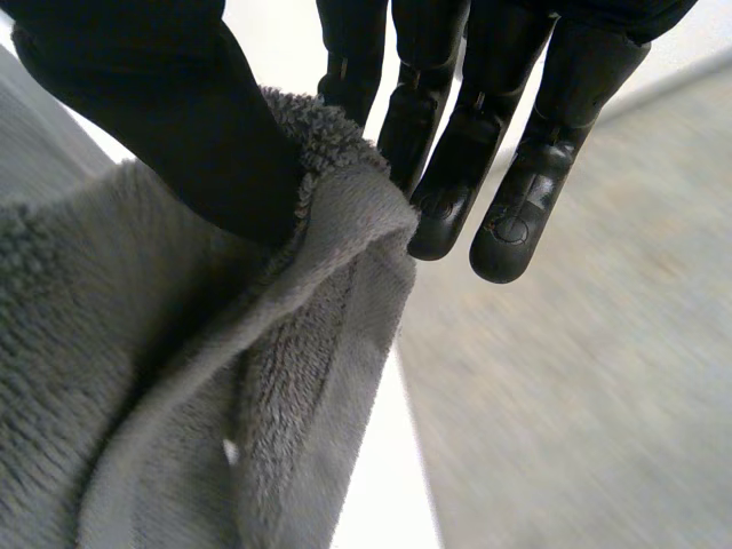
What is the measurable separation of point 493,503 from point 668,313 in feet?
1.090

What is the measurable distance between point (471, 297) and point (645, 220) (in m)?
0.279

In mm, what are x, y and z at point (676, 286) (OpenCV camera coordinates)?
(419, 21, 595)

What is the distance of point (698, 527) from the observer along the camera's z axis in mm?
461

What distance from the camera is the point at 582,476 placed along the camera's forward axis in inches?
20.80

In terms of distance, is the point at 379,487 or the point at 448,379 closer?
the point at 379,487

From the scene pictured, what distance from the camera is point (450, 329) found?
2.332ft

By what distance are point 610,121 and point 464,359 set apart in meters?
0.502

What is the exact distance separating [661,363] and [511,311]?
20.0 centimetres

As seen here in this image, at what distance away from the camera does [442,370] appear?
2.229ft

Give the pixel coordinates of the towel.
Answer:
[172, 400]

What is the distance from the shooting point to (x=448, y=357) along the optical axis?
0.686 metres

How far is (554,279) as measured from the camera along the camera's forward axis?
26.70 inches

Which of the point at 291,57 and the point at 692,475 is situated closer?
the point at 692,475

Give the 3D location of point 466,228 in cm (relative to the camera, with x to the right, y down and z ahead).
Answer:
(18.5, -7.6, 80.3)

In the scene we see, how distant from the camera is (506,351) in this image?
2.137 feet

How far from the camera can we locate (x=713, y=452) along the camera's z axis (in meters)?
0.488
